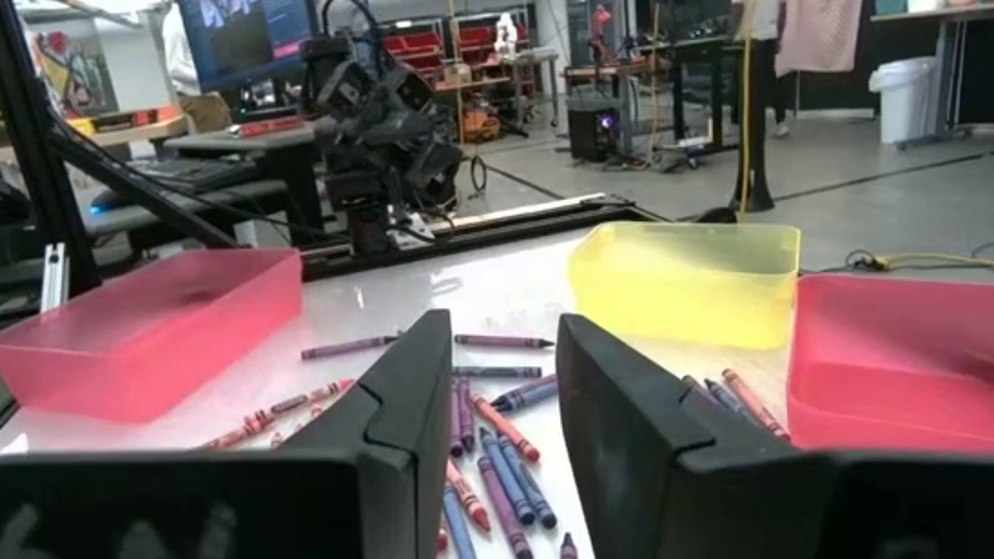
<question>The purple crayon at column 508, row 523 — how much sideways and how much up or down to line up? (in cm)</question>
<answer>Adjust 2.4 centimetres right and 20.8 centimetres down.</answer>
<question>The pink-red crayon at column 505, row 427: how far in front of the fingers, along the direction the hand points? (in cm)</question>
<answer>23.9 centimetres in the pointing direction.</answer>
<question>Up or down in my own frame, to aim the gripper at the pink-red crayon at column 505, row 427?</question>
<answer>Shift down.</answer>
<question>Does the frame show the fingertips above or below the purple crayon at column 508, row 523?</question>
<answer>The fingertips appear above the purple crayon at column 508, row 523 in the frame.</answer>
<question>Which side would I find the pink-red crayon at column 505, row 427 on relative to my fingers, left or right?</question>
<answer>The pink-red crayon at column 505, row 427? right.</answer>
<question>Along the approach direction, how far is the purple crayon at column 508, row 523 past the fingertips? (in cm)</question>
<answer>Something like 15.5 centimetres.</answer>
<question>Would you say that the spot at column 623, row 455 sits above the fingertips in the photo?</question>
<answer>No.</answer>
